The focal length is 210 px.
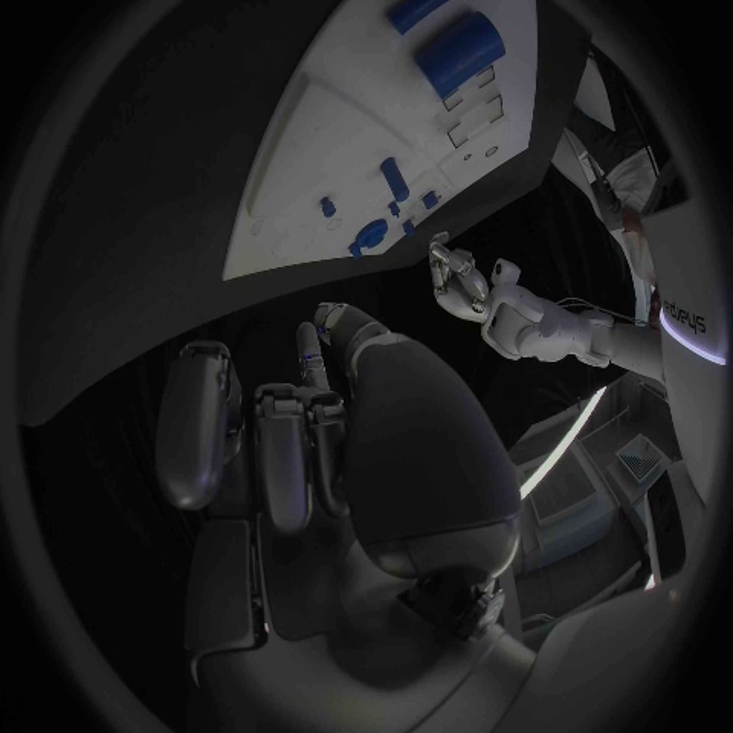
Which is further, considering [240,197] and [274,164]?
[240,197]

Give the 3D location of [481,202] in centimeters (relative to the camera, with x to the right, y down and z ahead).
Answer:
(32.5, -35.8, 43.6)

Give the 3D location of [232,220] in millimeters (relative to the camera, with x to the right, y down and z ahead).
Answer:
(-129, -115, 159)

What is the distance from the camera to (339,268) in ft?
1.45

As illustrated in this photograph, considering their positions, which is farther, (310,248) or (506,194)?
(506,194)

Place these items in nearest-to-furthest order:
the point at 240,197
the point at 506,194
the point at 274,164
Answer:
the point at 274,164 < the point at 240,197 < the point at 506,194

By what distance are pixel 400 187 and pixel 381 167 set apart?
0.098 ft

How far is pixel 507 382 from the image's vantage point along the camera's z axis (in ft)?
2.98

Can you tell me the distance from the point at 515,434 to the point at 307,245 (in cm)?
134.1

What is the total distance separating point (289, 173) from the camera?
129 millimetres

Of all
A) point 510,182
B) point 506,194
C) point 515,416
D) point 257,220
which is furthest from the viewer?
point 515,416

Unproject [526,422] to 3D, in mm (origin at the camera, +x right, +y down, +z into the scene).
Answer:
(992, 275, 993)

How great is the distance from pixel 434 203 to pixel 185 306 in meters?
0.40

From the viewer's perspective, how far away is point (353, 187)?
18.6 centimetres

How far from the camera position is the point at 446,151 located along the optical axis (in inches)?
7.89

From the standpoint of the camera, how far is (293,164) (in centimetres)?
12.4

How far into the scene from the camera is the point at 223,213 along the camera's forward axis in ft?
0.47

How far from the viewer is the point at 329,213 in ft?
0.60

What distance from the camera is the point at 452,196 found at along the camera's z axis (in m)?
0.34

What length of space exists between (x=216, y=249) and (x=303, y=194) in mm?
109

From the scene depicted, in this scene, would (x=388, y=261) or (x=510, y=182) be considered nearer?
(x=510, y=182)

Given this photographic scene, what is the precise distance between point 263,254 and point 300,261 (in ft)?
0.28

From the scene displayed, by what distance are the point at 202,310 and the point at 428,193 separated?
388 millimetres
